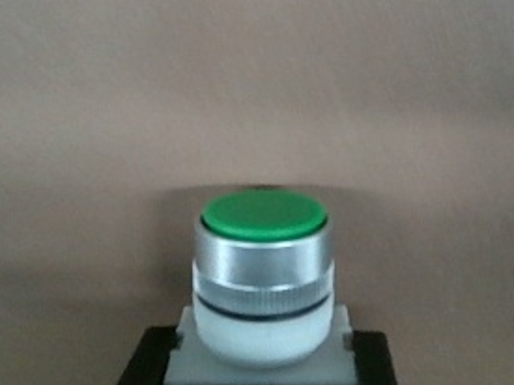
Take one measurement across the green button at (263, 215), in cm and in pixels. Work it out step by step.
Physical span: about 2.4 cm
Edge pixels: (202, 215), (326, 215)
Span in pixels = 326 - 202 = 124 px
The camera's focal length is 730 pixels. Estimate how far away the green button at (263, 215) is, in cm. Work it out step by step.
Distance = focal length * physical span / span in pixels = 730 * 2.4 / 124 = 14.1 cm
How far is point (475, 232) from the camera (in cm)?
16.4
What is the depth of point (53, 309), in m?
0.159
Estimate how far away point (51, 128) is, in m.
0.149
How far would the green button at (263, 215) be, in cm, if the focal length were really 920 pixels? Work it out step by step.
Distance = focal length * physical span / span in pixels = 920 * 2.4 / 124 = 17.8 cm
